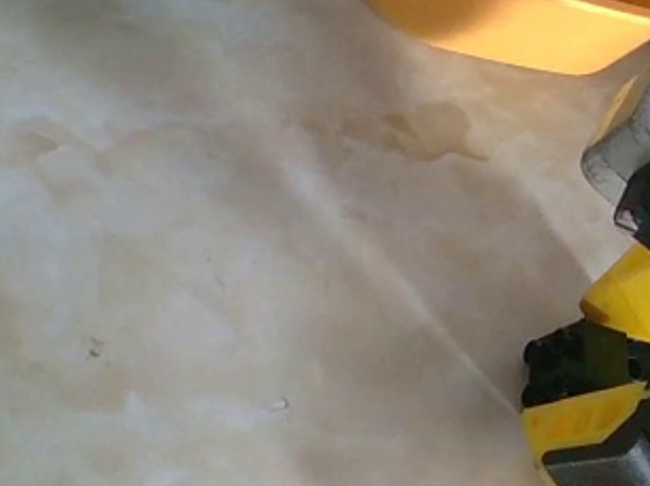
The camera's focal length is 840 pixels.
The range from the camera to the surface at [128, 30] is twenty-nine centimetres.
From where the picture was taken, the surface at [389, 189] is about thirty-one centimetres away.
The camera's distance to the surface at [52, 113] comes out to twenty-seven centimetres.
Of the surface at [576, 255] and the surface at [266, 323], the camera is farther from the surface at [576, 255].
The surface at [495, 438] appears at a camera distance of twenty-nine centimetres.
